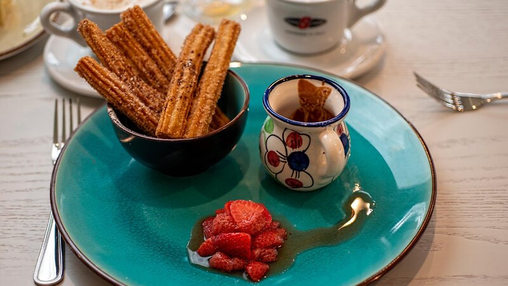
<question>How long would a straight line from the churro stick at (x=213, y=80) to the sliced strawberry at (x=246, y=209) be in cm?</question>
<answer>10.8</answer>
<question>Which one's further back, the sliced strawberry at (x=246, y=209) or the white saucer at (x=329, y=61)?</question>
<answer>white saucer</answer>
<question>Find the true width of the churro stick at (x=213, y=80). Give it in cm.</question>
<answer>1.7</answer>
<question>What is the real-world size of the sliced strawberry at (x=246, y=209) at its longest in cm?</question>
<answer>3.1</answer>
